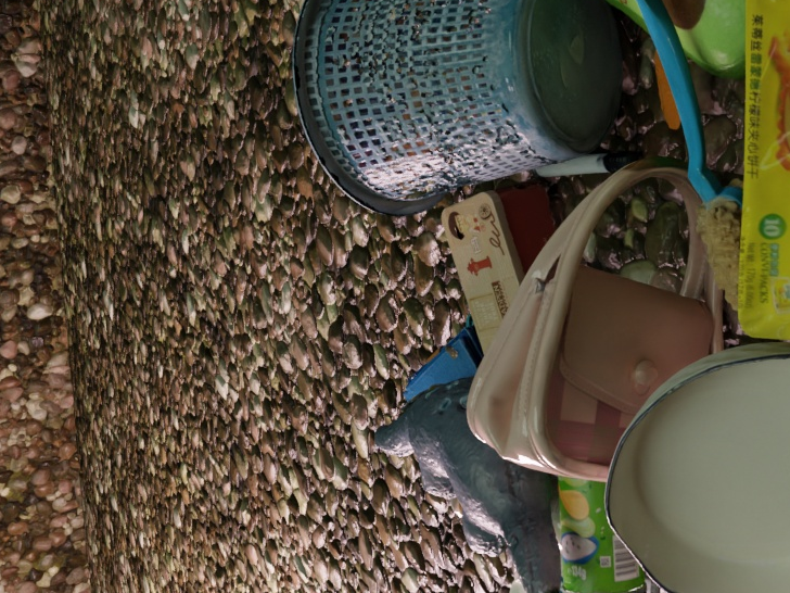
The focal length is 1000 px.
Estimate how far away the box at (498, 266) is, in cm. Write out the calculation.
Edge pixels: (446, 207), (490, 345)
Real span ≈ 13.1 cm
Span in the image = √((490 − 446)² + (345 − 207)²) = 145 px
Depth = focal length × real span / span in the image = 1000 × 13.1 / 145 = 90.3 cm
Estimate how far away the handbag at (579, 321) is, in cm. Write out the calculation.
Edge pixels: (700, 200), (484, 442)
Real span ≈ 23.1 cm
Span in the image = √((700 − 484)² + (442 − 200)²) = 324 px
Depth = focal length × real span / span in the image = 1000 × 23.1 / 324 = 71.3 cm
